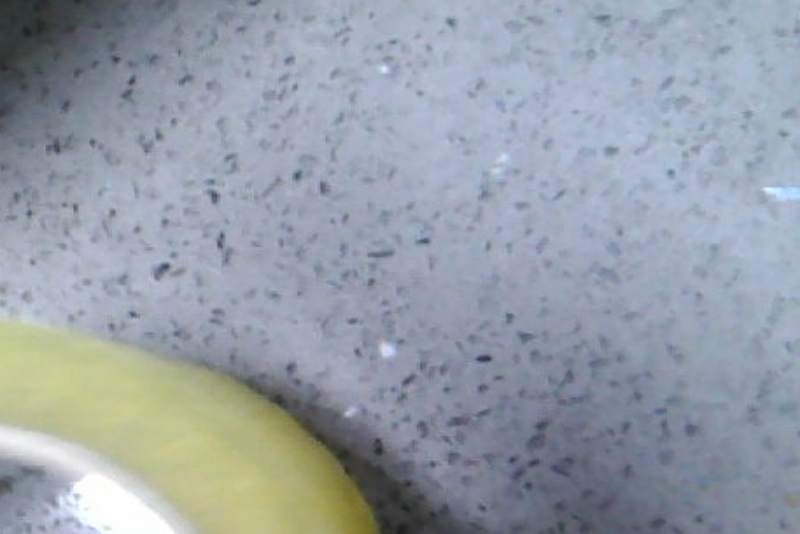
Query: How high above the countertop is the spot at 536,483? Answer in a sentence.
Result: Its height is 0.0 inches.
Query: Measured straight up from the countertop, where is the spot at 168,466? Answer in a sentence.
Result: It's 1.9 inches up.
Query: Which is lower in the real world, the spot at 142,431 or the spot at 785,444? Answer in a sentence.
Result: It's the spot at 785,444.
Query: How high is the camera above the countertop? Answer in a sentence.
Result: The camera is at 6.5 inches.
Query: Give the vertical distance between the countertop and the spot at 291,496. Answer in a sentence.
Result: It's 1.8 inches up.
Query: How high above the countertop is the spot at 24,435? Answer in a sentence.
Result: Its height is 1.9 inches.
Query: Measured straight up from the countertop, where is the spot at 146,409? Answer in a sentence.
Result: It's 1.9 inches up.
